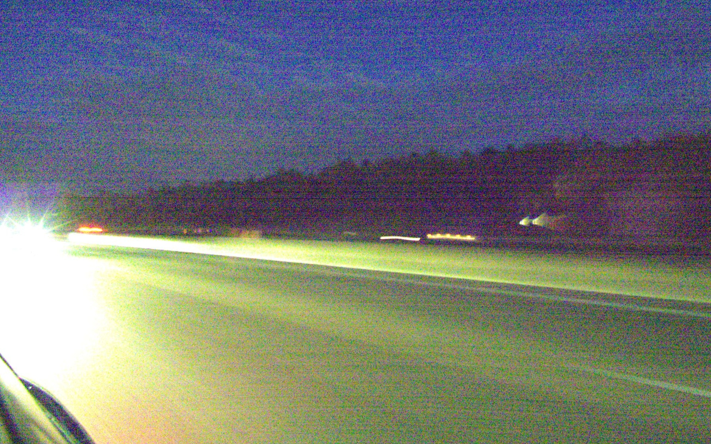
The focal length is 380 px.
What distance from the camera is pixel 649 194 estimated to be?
2787cm

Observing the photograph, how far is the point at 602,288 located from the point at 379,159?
40.2 m

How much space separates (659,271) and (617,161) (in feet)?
90.2

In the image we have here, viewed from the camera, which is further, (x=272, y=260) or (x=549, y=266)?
(x=272, y=260)

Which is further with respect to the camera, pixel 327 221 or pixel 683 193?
pixel 327 221

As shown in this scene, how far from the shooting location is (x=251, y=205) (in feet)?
196

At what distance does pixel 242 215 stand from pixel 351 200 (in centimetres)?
2124

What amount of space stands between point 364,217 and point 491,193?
15456 mm

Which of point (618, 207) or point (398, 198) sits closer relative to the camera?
point (618, 207)

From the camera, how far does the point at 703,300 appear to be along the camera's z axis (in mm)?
6638

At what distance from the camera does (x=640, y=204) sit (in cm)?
2772

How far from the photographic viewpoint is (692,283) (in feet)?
22.6

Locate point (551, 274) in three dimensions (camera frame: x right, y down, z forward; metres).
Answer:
(4.34, 1.13, 8.41)

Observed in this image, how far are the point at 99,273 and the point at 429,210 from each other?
33.1 m

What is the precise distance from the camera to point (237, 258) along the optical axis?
16.0m

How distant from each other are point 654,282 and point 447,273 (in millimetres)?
4249

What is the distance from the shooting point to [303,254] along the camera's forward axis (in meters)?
13.9

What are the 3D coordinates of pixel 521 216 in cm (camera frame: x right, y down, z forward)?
(1450, -43, 3320)

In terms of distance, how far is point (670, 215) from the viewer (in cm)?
2619

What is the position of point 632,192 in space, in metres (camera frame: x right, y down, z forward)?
(20.35, -2.11, 27.86)

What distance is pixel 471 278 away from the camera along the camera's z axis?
371 inches

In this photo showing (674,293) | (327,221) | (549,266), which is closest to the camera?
(674,293)

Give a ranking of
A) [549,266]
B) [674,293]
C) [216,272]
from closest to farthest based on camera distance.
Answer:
[674,293]
[549,266]
[216,272]
